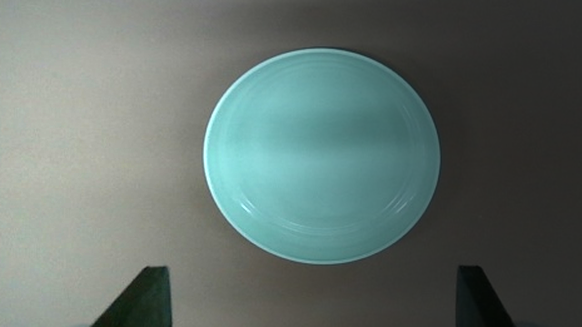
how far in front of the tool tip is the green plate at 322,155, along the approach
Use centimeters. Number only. 26.4
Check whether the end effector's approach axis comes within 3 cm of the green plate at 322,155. Yes
